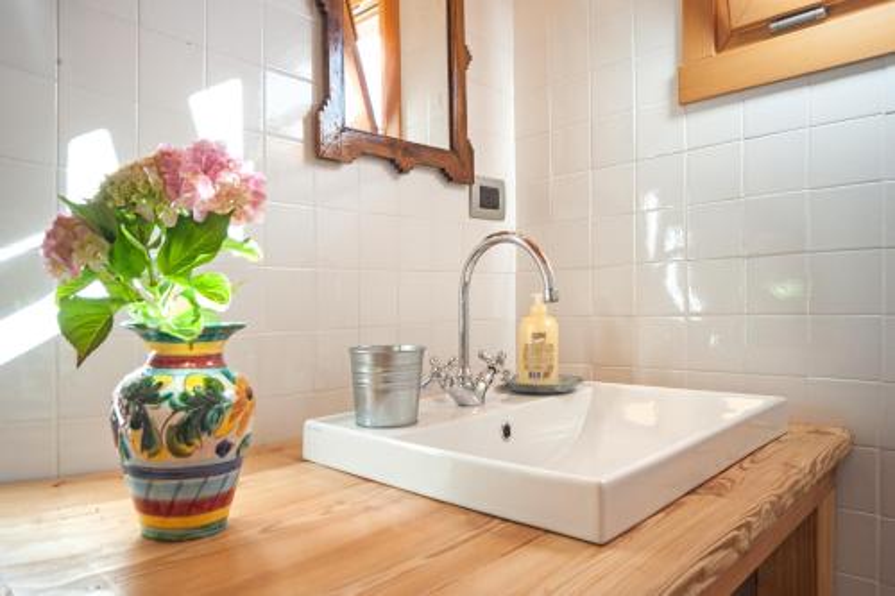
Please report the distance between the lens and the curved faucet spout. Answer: approximately 1.28 m
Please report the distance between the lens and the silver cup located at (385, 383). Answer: approximately 1.02 m
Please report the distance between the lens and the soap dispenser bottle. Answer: approximately 1.30 m
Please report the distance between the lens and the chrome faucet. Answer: approximately 1.28 m
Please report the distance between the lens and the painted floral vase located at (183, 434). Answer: approximately 0.76 m
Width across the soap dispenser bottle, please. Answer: approximately 0.07 m
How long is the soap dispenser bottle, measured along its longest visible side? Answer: approximately 0.16 m
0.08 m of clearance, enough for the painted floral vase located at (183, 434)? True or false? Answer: false
